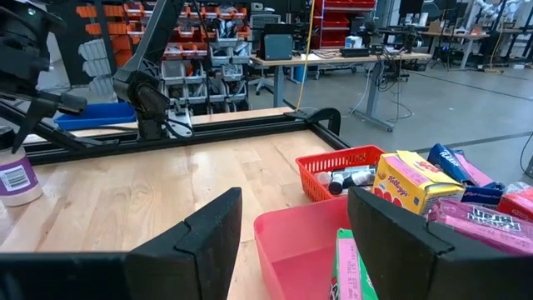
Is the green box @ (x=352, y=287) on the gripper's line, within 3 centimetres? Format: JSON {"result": false}
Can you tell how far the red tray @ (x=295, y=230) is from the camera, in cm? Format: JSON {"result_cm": 30.3}
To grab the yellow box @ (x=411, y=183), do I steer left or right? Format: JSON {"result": "right"}
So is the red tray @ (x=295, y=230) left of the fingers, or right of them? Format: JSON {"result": "right"}
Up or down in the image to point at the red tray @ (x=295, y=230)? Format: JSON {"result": "down"}
